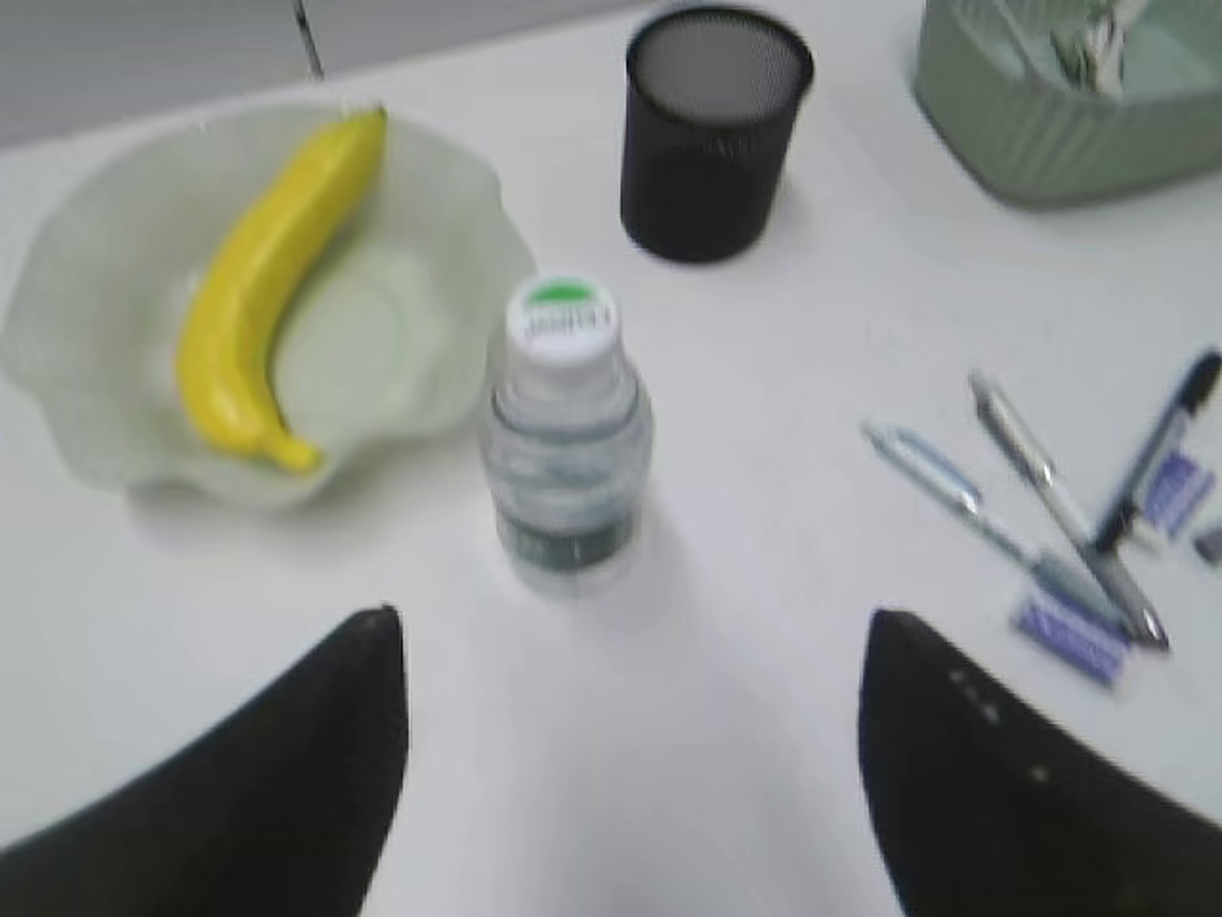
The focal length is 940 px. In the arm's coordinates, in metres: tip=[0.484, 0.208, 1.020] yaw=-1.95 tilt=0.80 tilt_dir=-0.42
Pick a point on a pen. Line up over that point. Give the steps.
Pen: pixel (1016, 440)
Spot straight below the gripper: (592, 804)
Offset right in the image: about 0.185 m
Offset up in the image: about 0.151 m
Image right, in the arm's axes = (cos(yaw), sin(yaw)) = (cos(-1.95), sin(-1.95)) = (-0.370, -0.929)
Image up, in the arm's axes = (-sin(yaw), cos(yaw)) = (0.929, -0.370)
Move = offset right * image right + offset up * image up = 0.185 * (-0.370, -0.929) + 0.151 * (0.929, -0.370) = (0.072, -0.228) m
Target = tip + move = (0.484, 0.208) + (0.072, -0.228) = (0.556, -0.020) m
Distance to move = sqrt(0.072^2 + (-0.228)^2) = 0.239 m
Lined up before moving (within 0.02 m)? 0.239 >= 0.02, so no
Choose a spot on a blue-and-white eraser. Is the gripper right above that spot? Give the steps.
Blue-and-white eraser: pixel (1045, 619)
Spot straight below the gripper: (592, 804)
Offset right in the image: about 0.180 m
Offset up in the image: about 0.070 m
Image right, in the arm's axes = (cos(yaw), sin(yaw)) = (cos(-1.95), sin(-1.95)) = (-0.370, -0.929)
Image up, in the arm's axes = (-sin(yaw), cos(yaw)) = (0.929, -0.370)
Move = offset right * image right + offset up * image up = 0.180 * (-0.370, -0.929) + 0.070 * (0.929, -0.370) = (-0.002, -0.193) m
Target = tip + move = (0.484, 0.208) + (-0.002, -0.193) = (0.482, 0.015) m
Distance to move = sqrt((-0.002)^2 + (-0.193)^2) = 0.193 m
Lined up (within 0.02 m)? 0.193 >= 0.02, so no
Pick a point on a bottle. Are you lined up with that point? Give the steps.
Bottle: pixel (566, 434)
Spot straight below the gripper: (592, 804)
Offset right in the image: about -0.011 m
Offset up in the image: about 0.093 m
Image right, in the arm's axes = (cos(yaw), sin(yaw)) = (cos(-1.95), sin(-1.95)) = (-0.370, -0.929)
Image up, in the arm's axes = (-sin(yaw), cos(yaw)) = (0.929, -0.370)
Move = offset right * image right + offset up * image up = -0.011 * (-0.370, -0.929) + 0.093 * (0.929, -0.370) = (0.090, -0.024) m
Target = tip + move = (0.484, 0.208) + (0.090, -0.024) = (0.574, 0.184) m
Distance to move = sqrt(0.090^2 + (-0.024)^2) = 0.093 m
Lined up (within 0.02 m)? 0.093 >= 0.02, so no
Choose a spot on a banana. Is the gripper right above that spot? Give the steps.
Banana: pixel (260, 262)
Spot straight below the gripper: (592, 804)
Offset right in the image: about -0.150 m
Offset up in the image: about 0.219 m
Image right, in the arm's axes = (cos(yaw), sin(yaw)) = (cos(-1.95), sin(-1.95)) = (-0.370, -0.929)
Image up, in the arm's axes = (-sin(yaw), cos(yaw)) = (0.929, -0.370)
Move = offset right * image right + offset up * image up = -0.150 * (-0.370, -0.929) + 0.219 * (0.929, -0.370) = (0.259, 0.058) m
Target = tip + move = (0.484, 0.208) + (0.259, 0.058) = (0.743, 0.266) m
Distance to move = sqrt(0.259^2 + 0.058^2) = 0.265 m
Lined up (within 0.02 m)? 0.265 >= 0.02, so no
